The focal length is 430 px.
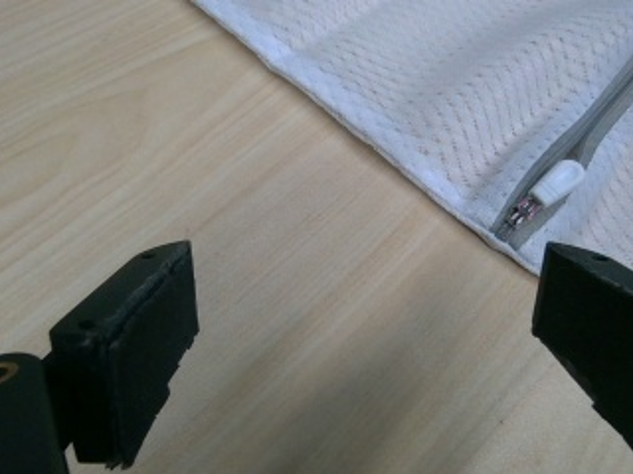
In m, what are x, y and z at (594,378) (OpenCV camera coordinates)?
(0.053, 0.027, 0.080)

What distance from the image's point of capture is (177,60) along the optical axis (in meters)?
0.181

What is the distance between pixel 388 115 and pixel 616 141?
95mm

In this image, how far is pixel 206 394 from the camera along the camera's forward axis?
0.418ft

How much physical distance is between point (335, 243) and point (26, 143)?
4.73 inches

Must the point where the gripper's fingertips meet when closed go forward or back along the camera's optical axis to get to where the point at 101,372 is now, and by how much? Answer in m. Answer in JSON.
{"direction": "back", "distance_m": 0.049}

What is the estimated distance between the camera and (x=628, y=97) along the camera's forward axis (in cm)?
18.3

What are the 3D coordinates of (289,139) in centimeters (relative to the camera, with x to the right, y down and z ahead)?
(-1.0, -3.8, 16.7)

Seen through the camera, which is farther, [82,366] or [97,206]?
[97,206]

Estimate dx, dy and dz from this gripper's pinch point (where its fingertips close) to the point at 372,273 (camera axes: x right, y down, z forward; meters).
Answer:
(0.006, 0.005, 0.033)

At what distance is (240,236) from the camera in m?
0.149

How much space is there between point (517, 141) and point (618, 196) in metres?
0.043

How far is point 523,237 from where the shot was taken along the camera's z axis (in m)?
0.150

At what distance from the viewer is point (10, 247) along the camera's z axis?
0.144 meters

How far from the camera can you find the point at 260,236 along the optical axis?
149 millimetres

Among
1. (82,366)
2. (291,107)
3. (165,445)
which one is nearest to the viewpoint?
(82,366)

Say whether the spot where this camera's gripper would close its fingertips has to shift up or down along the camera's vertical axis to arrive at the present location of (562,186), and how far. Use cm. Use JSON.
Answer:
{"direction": "up", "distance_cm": 2.5}

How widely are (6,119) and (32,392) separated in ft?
0.487

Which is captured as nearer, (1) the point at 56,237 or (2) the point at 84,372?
(2) the point at 84,372

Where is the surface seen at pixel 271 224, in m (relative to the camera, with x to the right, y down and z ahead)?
(-0.015, -0.005, 0.152)

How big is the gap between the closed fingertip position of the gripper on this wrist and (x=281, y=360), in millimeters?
43

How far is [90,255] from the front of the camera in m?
0.144

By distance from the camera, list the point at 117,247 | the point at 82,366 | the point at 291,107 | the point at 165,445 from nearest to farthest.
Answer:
1. the point at 82,366
2. the point at 165,445
3. the point at 117,247
4. the point at 291,107

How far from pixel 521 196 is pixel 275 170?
0.092 m

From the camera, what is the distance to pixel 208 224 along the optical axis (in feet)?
0.493

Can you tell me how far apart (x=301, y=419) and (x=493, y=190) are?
0.106 metres

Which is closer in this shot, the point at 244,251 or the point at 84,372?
the point at 84,372
